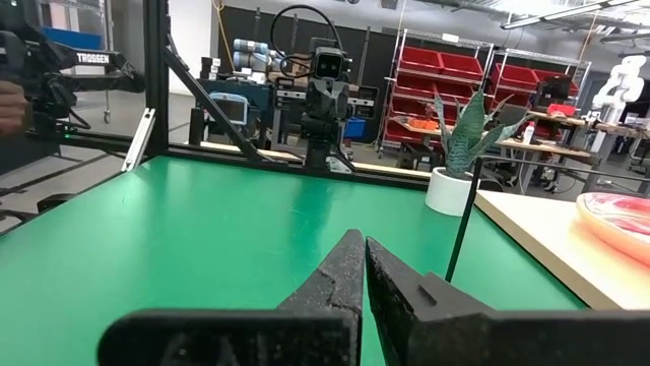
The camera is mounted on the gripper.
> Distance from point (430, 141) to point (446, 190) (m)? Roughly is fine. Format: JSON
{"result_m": 2.5}
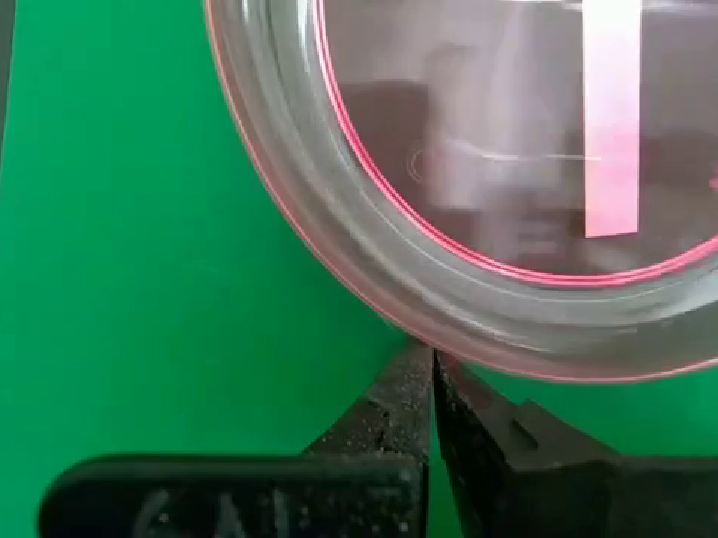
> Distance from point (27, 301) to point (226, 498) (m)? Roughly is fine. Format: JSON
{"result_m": 0.1}
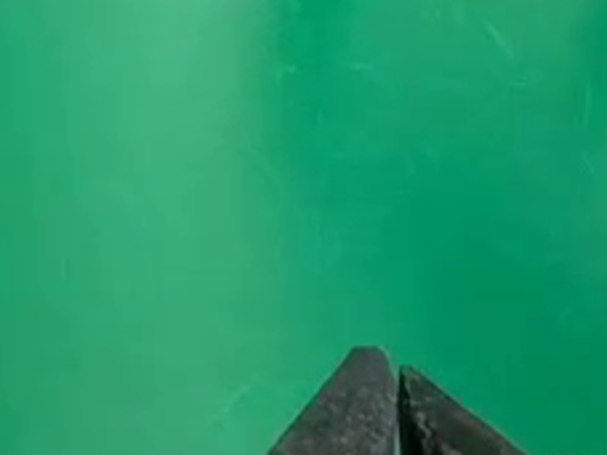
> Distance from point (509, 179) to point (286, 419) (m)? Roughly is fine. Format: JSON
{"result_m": 0.2}
